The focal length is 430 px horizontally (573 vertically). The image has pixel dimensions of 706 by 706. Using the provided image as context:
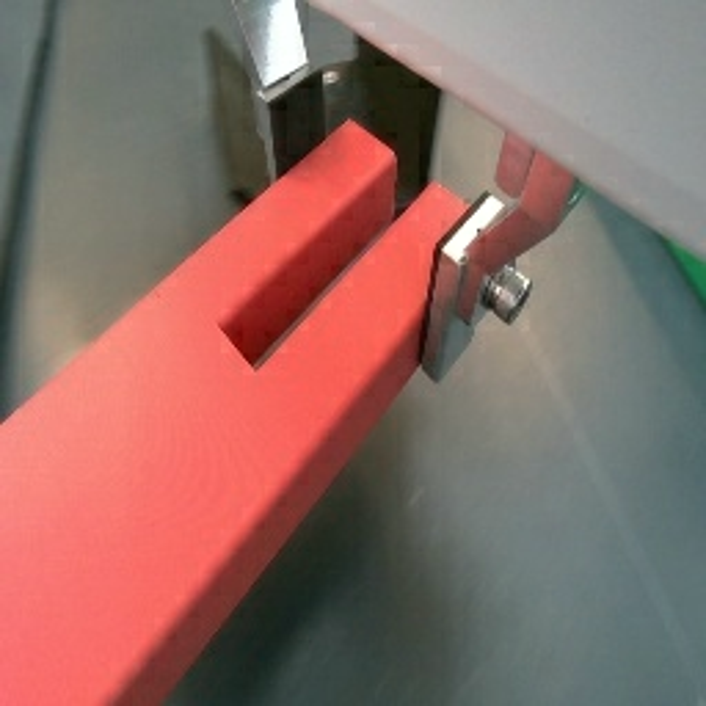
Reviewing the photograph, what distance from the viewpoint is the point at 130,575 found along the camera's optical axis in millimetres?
96

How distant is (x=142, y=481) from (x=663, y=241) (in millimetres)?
275

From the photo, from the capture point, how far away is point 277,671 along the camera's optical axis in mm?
148

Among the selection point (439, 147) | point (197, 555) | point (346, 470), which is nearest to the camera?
point (197, 555)

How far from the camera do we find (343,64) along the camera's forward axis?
0.302 meters

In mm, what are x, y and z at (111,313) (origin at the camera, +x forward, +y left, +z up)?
(216, 118, 15)

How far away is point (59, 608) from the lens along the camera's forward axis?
0.303 ft

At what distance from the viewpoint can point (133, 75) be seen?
0.309 m

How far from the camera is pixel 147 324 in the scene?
12.4cm

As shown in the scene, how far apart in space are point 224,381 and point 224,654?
81 mm

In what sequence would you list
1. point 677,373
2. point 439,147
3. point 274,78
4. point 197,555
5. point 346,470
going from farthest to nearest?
point 439,147, point 677,373, point 346,470, point 274,78, point 197,555

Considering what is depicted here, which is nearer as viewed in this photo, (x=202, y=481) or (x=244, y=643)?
(x=202, y=481)

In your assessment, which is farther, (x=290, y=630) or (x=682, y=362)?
(x=682, y=362)

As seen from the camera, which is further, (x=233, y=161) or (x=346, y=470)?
(x=233, y=161)

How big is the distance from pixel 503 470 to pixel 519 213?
0.105 meters

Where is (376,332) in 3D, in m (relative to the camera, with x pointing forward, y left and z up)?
(0.125, -0.009, 0.004)

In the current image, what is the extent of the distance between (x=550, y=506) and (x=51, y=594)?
169mm

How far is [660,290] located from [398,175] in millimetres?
148

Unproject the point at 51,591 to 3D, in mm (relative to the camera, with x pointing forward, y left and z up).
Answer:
(94, 65, -39)

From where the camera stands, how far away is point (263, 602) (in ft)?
0.518

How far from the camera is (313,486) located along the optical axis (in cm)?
12.0

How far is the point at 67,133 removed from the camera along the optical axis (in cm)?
27.9

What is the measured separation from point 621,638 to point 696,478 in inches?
2.62
